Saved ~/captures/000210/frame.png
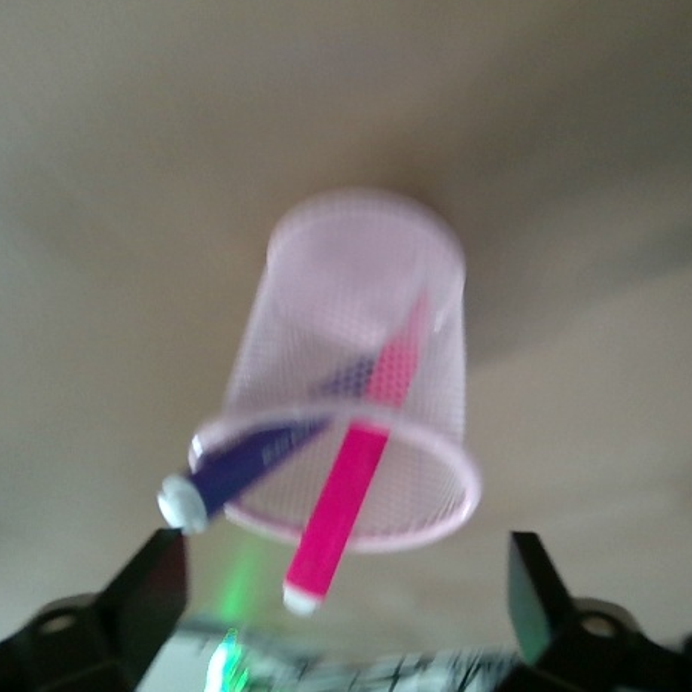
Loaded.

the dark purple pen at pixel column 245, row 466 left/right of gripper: Left.
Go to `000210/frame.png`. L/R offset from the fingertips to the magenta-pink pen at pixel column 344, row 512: 0.5 cm to the left.
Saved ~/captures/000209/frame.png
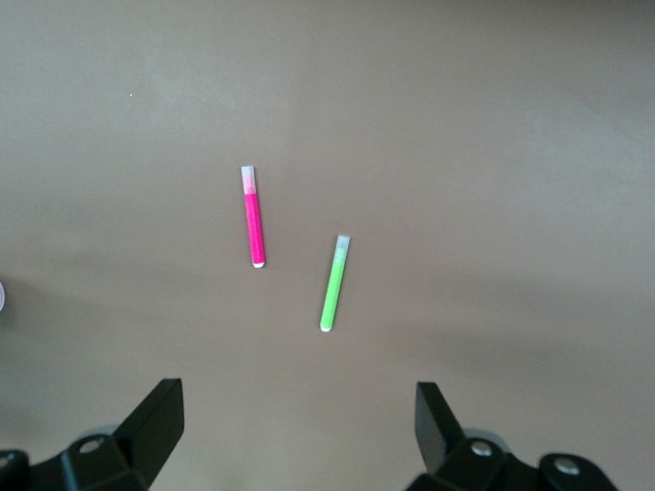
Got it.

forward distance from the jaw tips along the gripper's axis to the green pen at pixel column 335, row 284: 35.9 cm.
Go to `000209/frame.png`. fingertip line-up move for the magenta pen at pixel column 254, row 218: 8.4 cm to the left; 5.6 cm up.
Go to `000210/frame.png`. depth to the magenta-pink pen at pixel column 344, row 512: 19.9 cm.
